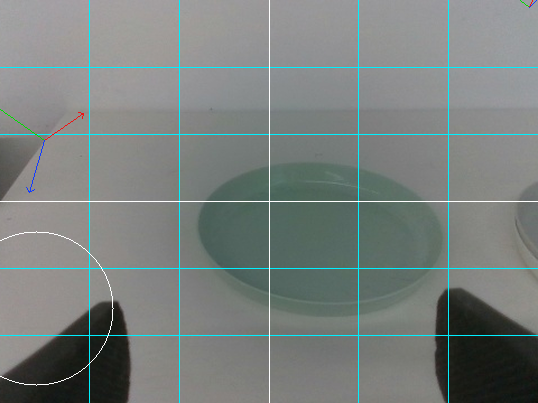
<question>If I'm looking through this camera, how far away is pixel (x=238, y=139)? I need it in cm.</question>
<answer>Approx. 56.9 cm.</answer>
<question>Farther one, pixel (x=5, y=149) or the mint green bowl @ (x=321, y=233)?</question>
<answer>Pixel (x=5, y=149).</answer>
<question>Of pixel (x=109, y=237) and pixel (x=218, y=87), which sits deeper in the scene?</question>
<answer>Pixel (x=218, y=87).</answer>
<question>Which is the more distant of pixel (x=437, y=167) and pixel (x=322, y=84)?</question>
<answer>Pixel (x=322, y=84).</answer>
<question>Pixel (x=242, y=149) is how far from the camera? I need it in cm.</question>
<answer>Approx. 54.6 cm.</answer>
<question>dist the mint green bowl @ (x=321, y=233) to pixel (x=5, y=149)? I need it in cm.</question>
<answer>Approx. 45.5 cm.</answer>
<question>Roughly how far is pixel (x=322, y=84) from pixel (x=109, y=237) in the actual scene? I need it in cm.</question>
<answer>Approx. 33.8 cm.</answer>
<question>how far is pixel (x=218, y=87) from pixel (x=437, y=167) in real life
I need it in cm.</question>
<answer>Approx. 27.6 cm.</answer>
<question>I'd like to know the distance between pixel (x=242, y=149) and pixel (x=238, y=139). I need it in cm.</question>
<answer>Approx. 2.7 cm.</answer>
